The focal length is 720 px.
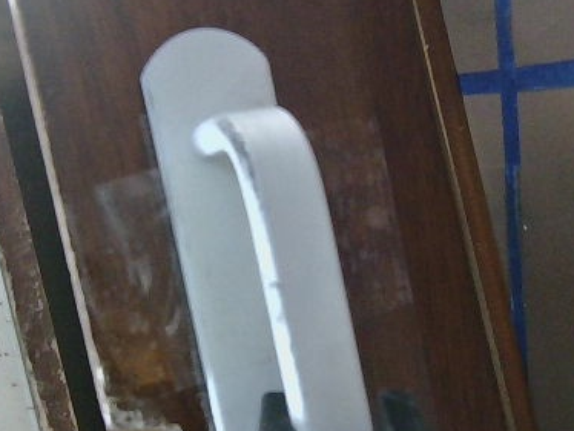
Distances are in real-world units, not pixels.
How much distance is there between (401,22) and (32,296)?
0.638 ft

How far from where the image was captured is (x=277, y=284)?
0.430 ft

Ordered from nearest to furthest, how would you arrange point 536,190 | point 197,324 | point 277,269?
point 277,269
point 197,324
point 536,190

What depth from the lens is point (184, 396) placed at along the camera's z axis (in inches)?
6.06

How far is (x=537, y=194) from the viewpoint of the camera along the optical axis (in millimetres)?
301

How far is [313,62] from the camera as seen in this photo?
169 mm

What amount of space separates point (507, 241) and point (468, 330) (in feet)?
0.143

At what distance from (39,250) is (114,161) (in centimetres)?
12.1

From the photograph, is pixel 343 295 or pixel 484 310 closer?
pixel 343 295

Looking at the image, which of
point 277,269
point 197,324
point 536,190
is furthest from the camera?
point 536,190

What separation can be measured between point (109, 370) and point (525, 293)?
8.69 inches

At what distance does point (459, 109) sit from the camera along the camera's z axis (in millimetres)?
328

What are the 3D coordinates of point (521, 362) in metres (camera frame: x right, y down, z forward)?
(0.106, 0.067, 0.324)

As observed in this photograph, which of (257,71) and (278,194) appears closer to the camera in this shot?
(278,194)

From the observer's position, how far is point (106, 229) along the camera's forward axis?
151 millimetres

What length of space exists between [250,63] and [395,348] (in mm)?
75

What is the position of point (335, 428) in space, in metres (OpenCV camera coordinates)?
(0.009, 0.039, 0.130)

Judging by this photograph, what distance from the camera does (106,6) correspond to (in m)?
0.155

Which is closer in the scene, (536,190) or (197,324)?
(197,324)

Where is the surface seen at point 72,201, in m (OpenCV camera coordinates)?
(-0.045, -0.003, 0.150)

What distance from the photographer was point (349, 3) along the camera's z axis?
0.570 ft

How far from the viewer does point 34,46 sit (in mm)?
150

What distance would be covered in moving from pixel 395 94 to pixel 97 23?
186 mm
